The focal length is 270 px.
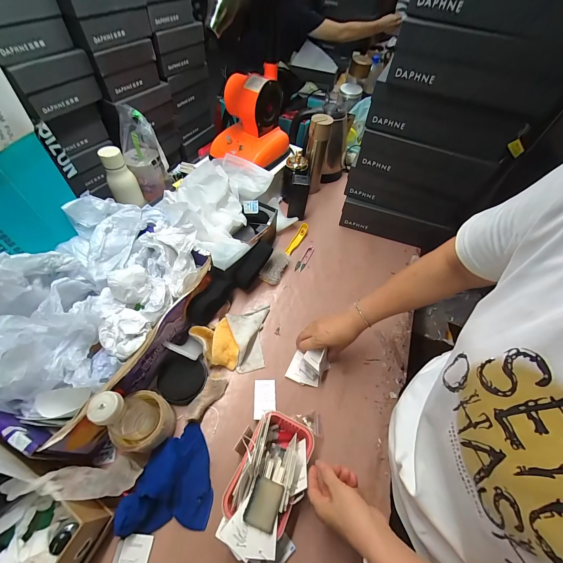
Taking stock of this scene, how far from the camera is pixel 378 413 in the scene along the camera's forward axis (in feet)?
1.770

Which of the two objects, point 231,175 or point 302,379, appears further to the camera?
point 231,175

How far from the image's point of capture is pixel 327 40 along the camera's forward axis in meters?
1.449

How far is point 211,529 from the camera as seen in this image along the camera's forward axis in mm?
432

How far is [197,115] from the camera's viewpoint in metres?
0.901

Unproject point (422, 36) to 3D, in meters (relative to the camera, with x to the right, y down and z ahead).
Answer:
(0.248, -0.433, 0.473)

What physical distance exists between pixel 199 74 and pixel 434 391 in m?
1.022

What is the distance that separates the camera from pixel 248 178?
747 mm

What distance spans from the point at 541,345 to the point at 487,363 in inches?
1.78

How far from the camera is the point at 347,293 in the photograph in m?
0.711

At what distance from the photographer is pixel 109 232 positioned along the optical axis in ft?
1.727

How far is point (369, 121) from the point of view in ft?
2.059

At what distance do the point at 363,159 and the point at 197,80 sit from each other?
0.582 m

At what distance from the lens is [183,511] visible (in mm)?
429

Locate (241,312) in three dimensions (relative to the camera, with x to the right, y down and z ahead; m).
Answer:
(-0.097, 0.076, 0.653)

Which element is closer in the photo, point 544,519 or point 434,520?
point 544,519

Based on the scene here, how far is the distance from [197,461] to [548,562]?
1.473ft

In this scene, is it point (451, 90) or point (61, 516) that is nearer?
point (61, 516)

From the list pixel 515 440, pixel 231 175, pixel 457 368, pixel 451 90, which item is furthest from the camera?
pixel 231 175

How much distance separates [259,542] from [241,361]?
28.1 cm

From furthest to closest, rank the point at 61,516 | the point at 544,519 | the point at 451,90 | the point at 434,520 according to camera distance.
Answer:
the point at 451,90
the point at 61,516
the point at 434,520
the point at 544,519

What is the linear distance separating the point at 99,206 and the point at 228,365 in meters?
0.416

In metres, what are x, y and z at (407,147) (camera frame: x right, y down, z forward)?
(0.289, -0.307, 0.615)
